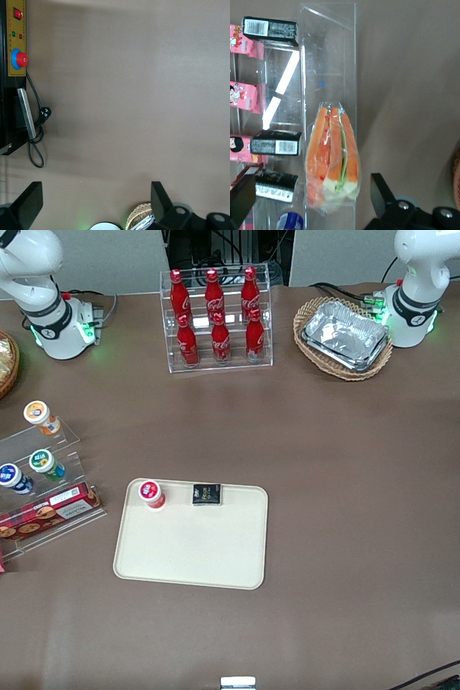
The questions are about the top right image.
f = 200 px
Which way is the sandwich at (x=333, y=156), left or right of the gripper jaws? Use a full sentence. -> The sandwich at (x=333, y=156) lies to the gripper's right.
